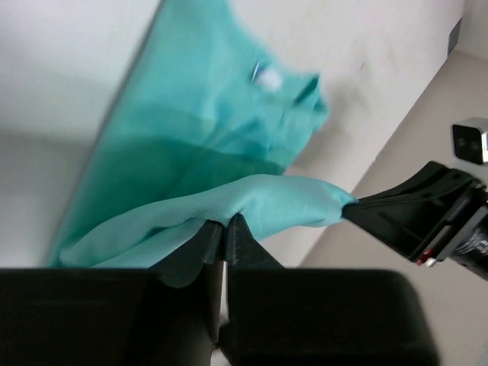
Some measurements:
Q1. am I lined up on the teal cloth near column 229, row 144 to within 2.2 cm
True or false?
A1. False.

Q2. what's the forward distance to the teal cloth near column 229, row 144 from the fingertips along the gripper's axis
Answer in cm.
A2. 11.3

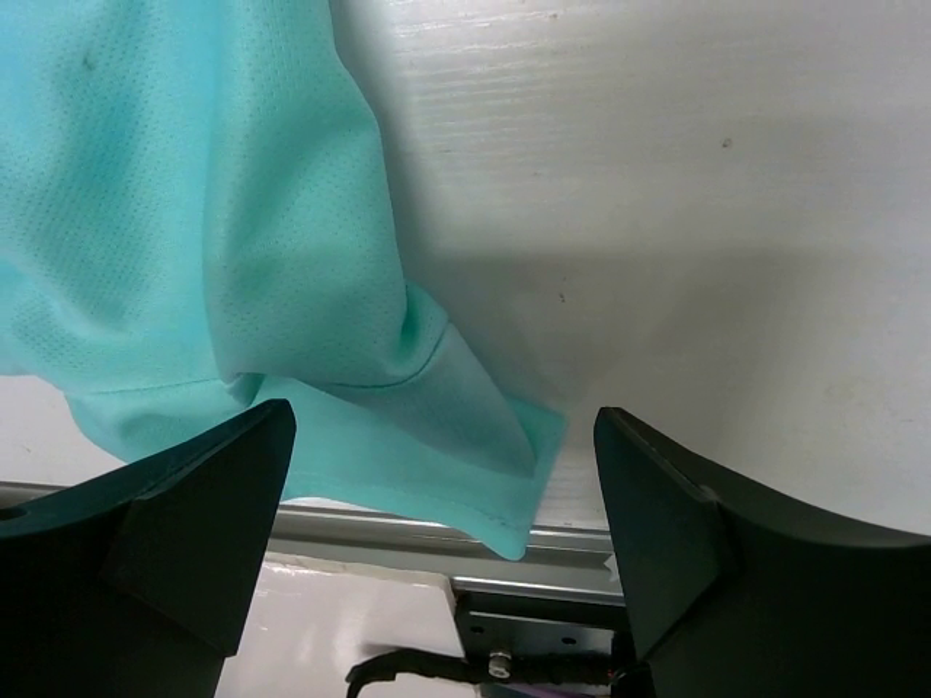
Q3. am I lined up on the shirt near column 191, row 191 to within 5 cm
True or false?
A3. False.

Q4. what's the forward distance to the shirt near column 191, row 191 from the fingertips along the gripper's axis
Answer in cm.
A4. 2.8

